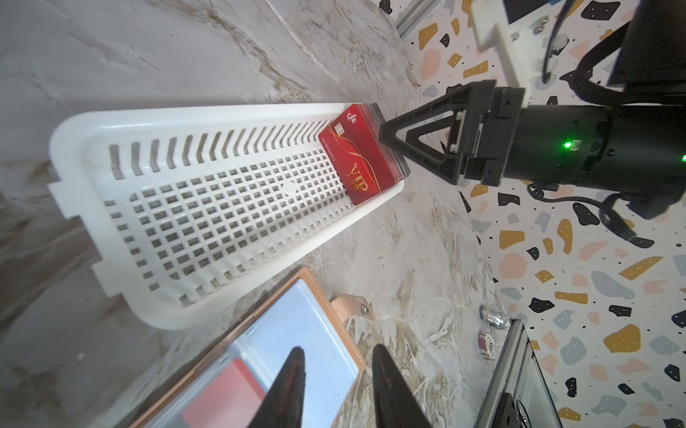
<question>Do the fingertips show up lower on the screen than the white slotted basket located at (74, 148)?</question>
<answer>yes</answer>
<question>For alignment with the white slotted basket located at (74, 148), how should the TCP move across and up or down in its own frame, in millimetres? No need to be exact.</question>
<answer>left 116 millimeters / up 68 millimeters</answer>
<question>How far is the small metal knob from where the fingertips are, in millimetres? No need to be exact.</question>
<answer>438 millimeters</answer>
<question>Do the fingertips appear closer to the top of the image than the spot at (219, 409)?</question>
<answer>yes</answer>
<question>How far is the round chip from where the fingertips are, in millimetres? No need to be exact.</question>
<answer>400 millimeters</answer>
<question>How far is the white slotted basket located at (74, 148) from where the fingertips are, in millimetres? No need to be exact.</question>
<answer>142 millimeters</answer>
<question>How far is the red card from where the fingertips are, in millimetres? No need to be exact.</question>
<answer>99 millimeters</answer>
